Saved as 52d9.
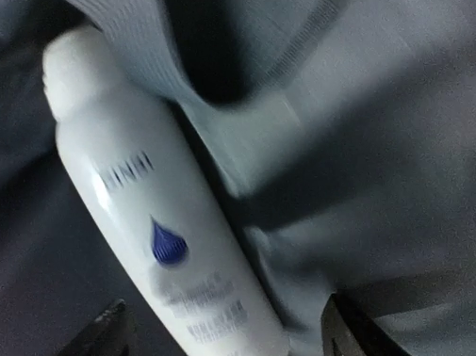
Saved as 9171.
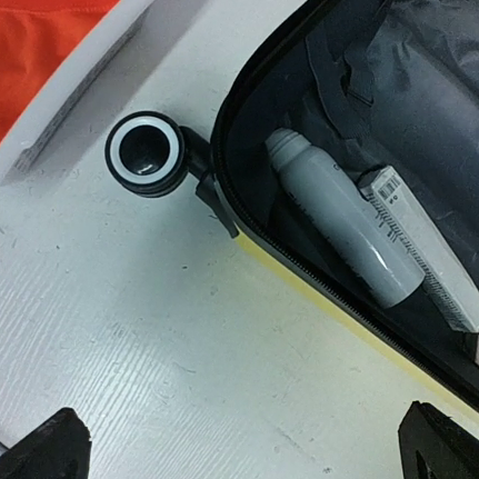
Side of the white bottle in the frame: right.
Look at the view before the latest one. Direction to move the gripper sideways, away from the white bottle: right.
